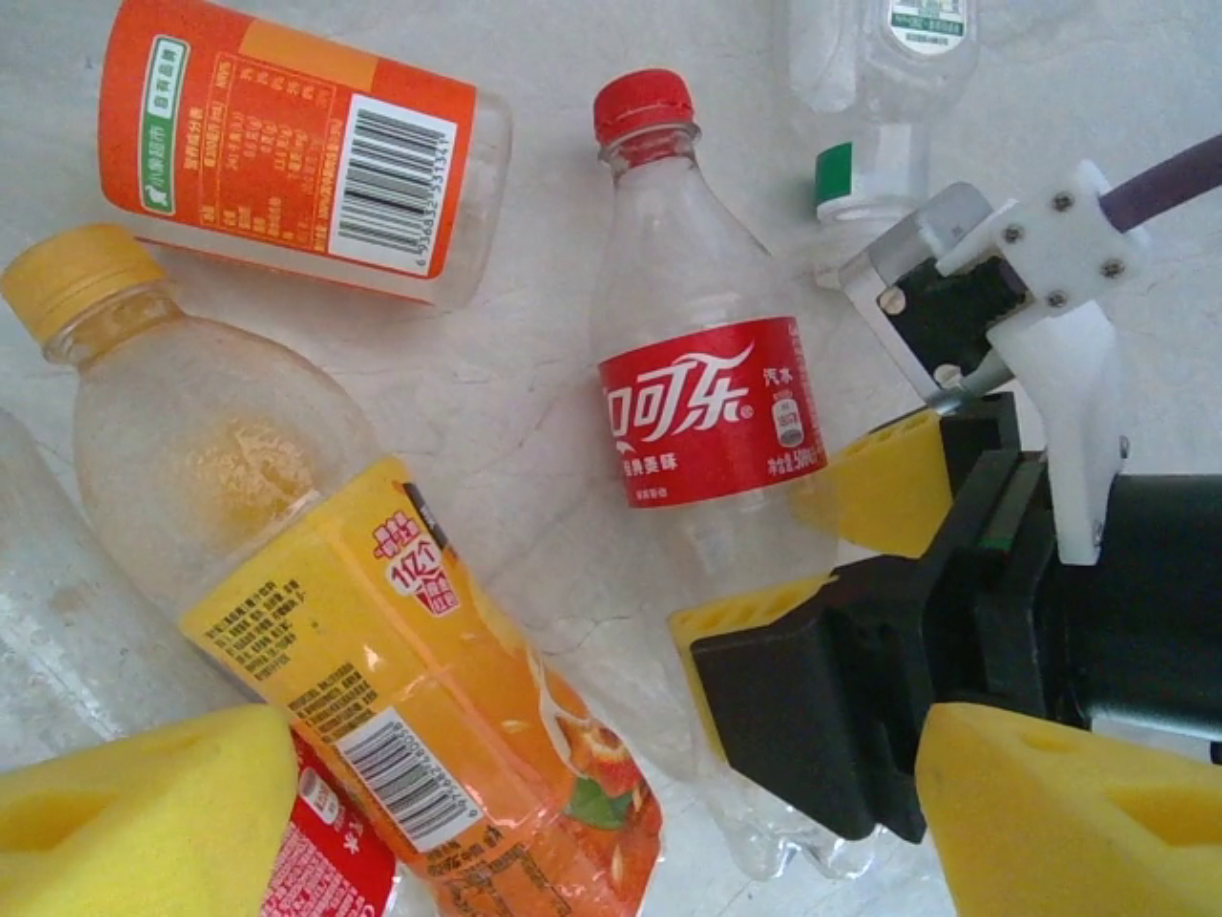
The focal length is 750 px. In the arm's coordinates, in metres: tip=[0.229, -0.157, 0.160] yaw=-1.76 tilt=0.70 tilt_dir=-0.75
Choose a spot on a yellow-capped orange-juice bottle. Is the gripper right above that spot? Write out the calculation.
Yellow-capped orange-juice bottle: at (363, 612)
Going straight down, the gripper lands at: (451, 661)
Gap right in the image ≈ -0.020 m
Gap up in the image ≈ 0.012 m
Image right, in the arm's axes = (cos(yaw), sin(yaw)) = (cos(-1.76), sin(-1.76)) = (-0.188, -0.982)
Image up, in the arm's axes = (-sin(yaw), cos(yaw)) = (0.982, -0.188)
Move = gap right · image right + gap up · image up = -0.020 · (-0.188, -0.982) + 0.012 · (0.982, -0.188) = (0.016, 0.017) m
Goal = tip + move = (0.229, -0.157) + (0.016, 0.017) = (0.245, -0.140) m
Length of the move = √(0.016² + 0.017²) = 0.023 m
Lined up (within 0.02 m)? 0.023 ≥ 0.02, so no
